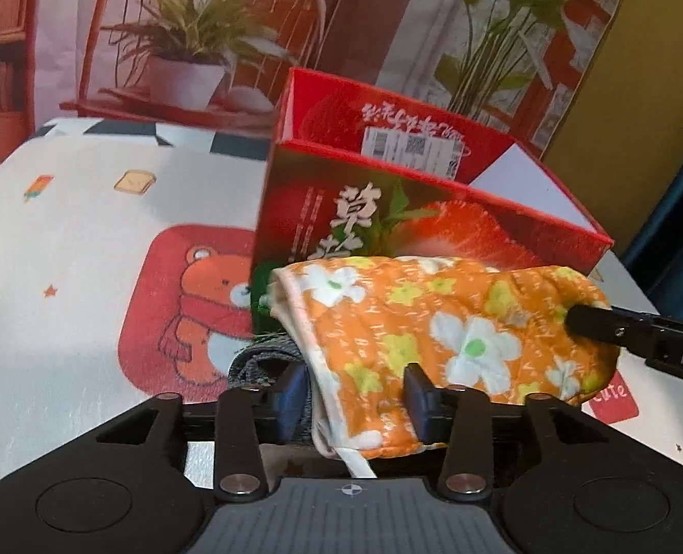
Roughly how much farther back than the spot at pixel <535, 312> is the spot at pixel <605, 9>?
A. 10.8 inches
B. 16.7 inches
Answer:
A
between the spot at pixel <484, 301> and the spot at pixel <223, 167> which is further from camera
A. the spot at pixel <223, 167>
B. the spot at pixel <484, 301>
Answer:
A
Distance of the spot at pixel <149, 243> from the lens?
A. 11.5 inches
B. 3.8 inches
C. 6.6 inches
D. 2.2 inches
Answer:
A
How far away from the viewer does the spot at pixel <441, 185> sit?
A. 39.4 inches
B. 19.0 inches
C. 81.8 inches
D. 9.2 inches
Answer:
D
How far away does the spot at pixel <71, 114> sit from the point where this was shot?
A. 6.4 inches
B. 20.5 inches
C. 11.5 inches
D. 3.6 inches
Answer:
B
